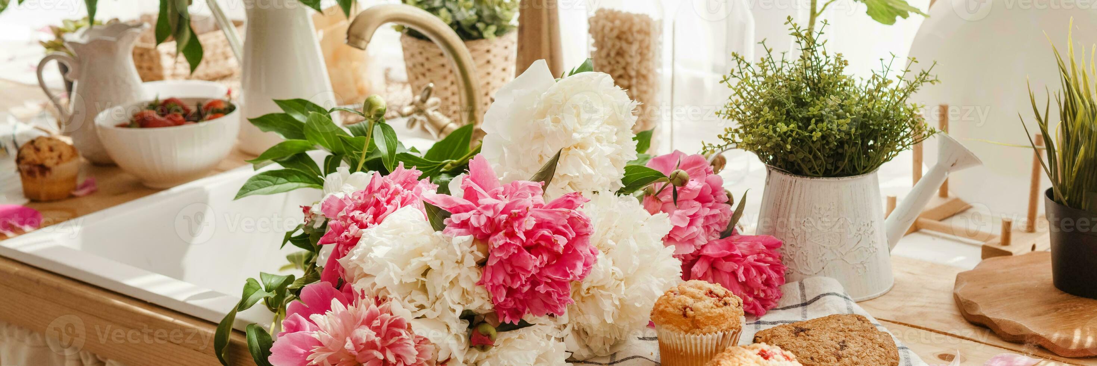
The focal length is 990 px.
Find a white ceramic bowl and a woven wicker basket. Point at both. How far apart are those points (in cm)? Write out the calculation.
White ceramic bowl: pixel (169, 142), depth ≈ 132.9 cm
Woven wicker basket: pixel (445, 76), depth ≈ 161.6 cm
Difference across the image ≈ 36.0 cm
Depth difference = 161.6 − 132.9 = 28.7 cm
Total distance = √(difference across the image² + depth difference²) = √(36.0² + 28.7²) = 46.0 cm
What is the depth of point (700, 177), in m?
0.939
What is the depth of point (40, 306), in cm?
103.5
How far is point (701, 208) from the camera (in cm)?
92.7
